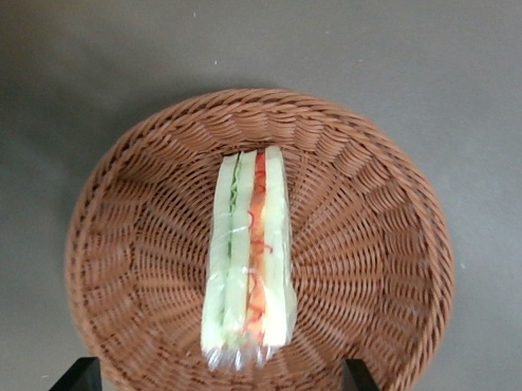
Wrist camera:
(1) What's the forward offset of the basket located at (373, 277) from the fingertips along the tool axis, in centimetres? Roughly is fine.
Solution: 18
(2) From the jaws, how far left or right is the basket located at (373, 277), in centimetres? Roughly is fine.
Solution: right 11
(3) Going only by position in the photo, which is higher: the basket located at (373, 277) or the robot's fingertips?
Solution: the basket located at (373, 277)
